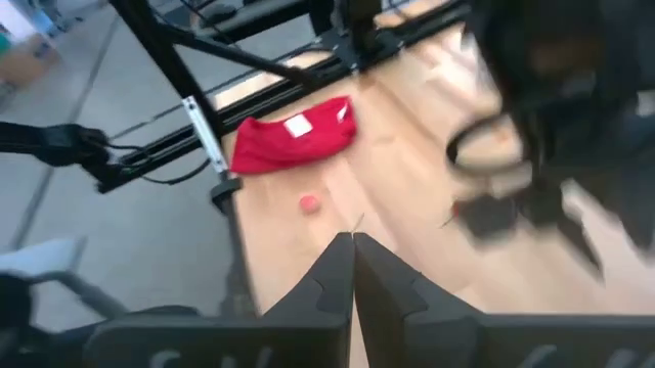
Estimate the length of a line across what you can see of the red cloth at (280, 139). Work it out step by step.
Physical span ≈ 22.1 cm
Opposite edges: (234, 150), (355, 122)
Span in pixels = √((355 - 234)² + (150 - 122)²) = 124 px
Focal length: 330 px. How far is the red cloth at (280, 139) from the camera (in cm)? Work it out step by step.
Distance = focal length · physical span / span in pixels = 330 · 22.1 / 124 = 58.8 cm
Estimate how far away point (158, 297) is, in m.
1.49
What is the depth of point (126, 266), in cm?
168.3
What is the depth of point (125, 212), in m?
1.98
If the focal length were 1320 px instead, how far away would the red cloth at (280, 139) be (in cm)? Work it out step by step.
Distance = focal length · physical span / span in pixels = 1320 · 22.1 / 124 = 235.3 cm
